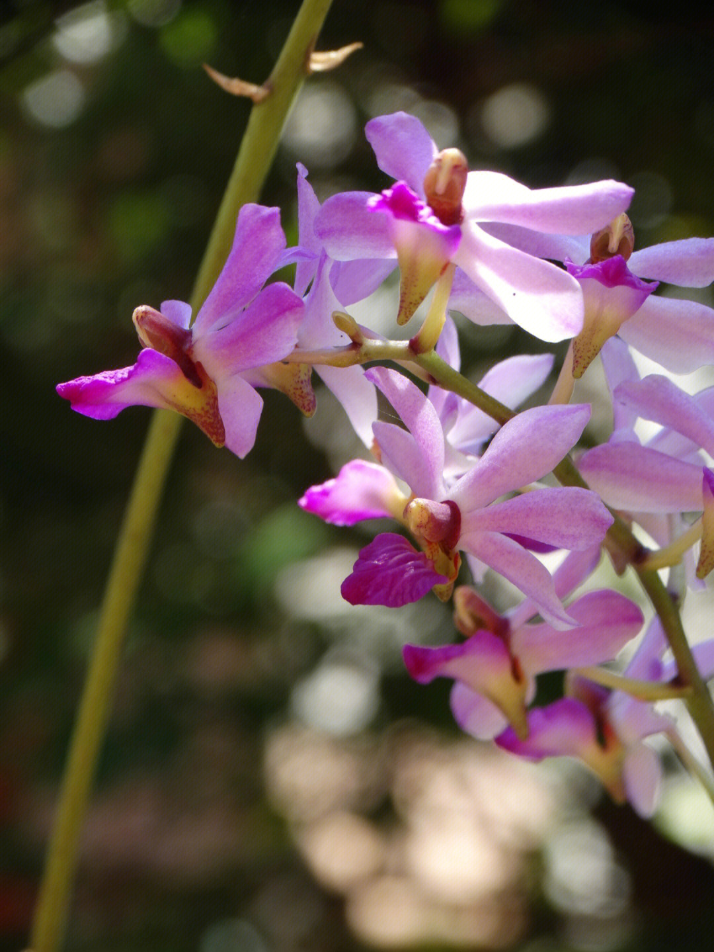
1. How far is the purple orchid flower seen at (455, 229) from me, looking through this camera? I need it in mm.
The purple orchid flower seen at (455, 229) sits about 133 mm away.
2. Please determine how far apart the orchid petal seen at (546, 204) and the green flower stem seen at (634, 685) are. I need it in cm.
It's about 5.4 cm.
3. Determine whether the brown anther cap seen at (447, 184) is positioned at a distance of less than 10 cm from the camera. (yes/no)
no
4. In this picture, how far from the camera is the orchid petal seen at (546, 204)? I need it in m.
That's 0.132 m.
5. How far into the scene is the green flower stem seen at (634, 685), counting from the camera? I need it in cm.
The green flower stem seen at (634, 685) sits about 15.2 cm away.
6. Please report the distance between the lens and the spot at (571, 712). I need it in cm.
About 16.4 cm from the camera.
